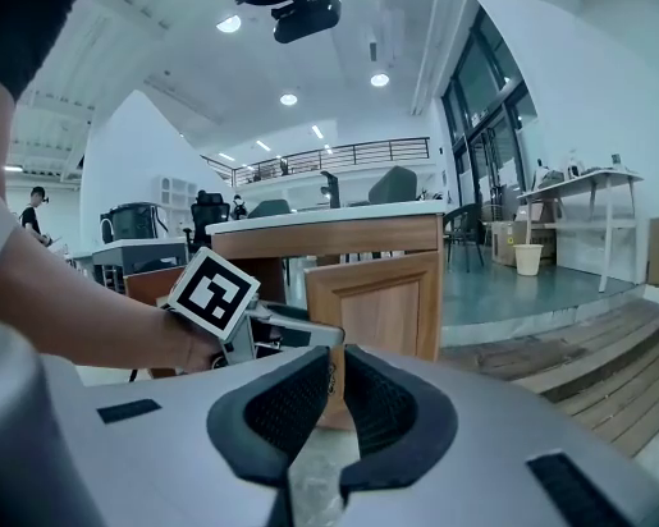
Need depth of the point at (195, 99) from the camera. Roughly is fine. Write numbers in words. fourteen feet
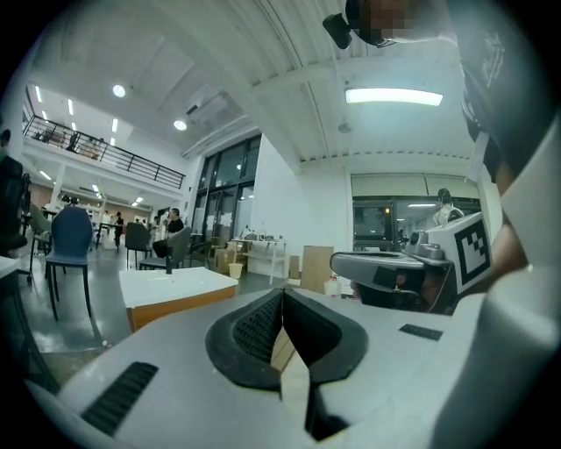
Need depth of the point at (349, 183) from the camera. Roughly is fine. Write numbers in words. eight feet
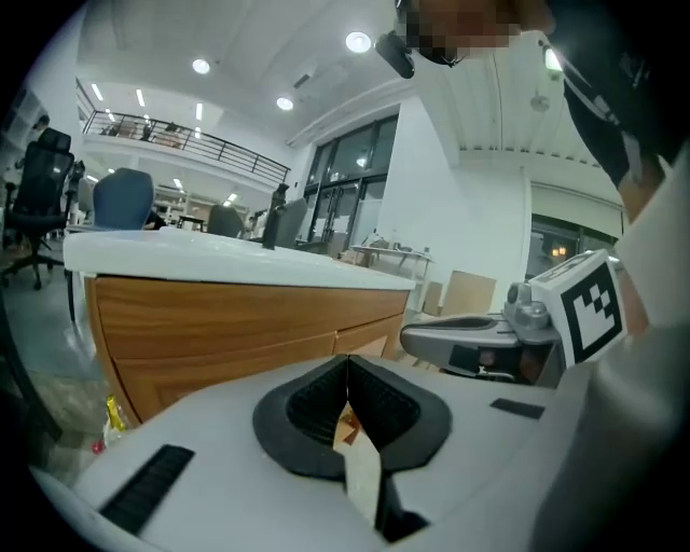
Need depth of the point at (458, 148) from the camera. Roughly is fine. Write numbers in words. six feet
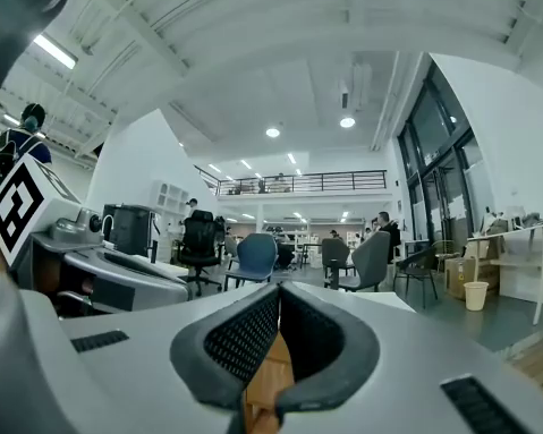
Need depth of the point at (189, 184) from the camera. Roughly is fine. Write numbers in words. fifteen feet
